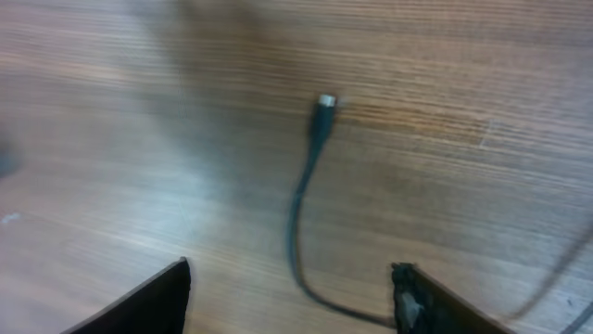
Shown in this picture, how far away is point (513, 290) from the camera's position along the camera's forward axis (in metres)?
0.212

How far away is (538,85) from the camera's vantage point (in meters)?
0.168

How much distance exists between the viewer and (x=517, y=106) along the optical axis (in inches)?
6.86

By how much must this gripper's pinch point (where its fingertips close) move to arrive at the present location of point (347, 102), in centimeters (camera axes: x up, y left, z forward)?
(7.6, -3.6, 10.2)

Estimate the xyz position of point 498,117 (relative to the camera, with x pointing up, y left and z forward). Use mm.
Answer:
(29, -123, 179)

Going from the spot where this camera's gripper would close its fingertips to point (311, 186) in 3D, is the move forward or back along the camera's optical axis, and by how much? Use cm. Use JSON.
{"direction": "forward", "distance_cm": 12.8}

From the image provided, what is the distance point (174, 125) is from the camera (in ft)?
0.768

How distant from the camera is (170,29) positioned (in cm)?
21.0

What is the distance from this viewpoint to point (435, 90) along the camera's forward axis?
0.597 feet

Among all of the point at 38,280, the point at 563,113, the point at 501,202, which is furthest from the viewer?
the point at 38,280

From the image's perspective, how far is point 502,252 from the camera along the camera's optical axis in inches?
8.07

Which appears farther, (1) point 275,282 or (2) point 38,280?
(2) point 38,280

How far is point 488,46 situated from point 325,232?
0.524ft

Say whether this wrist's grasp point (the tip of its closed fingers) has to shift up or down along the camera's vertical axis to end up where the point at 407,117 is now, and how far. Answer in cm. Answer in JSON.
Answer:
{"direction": "up", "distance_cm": 6.6}

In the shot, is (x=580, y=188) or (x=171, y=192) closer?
(x=580, y=188)

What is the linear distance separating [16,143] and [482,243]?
407mm

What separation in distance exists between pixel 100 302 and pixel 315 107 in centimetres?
32.8

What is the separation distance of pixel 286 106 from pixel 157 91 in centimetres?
10.3

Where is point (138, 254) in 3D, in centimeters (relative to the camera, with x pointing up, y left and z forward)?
(-8.6, 15.1, 29.2)

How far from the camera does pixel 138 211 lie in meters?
0.272

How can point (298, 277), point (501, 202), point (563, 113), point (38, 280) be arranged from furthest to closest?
point (38, 280) > point (298, 277) > point (501, 202) > point (563, 113)

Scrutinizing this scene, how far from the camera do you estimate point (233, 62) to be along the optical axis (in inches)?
8.14

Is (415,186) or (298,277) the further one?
(298,277)

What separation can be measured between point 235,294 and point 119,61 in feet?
0.722

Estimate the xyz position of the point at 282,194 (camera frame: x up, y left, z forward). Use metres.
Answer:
(-0.022, 0.009, 0.231)

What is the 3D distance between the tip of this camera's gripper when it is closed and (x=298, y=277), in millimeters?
170

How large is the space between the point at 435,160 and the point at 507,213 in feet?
0.192
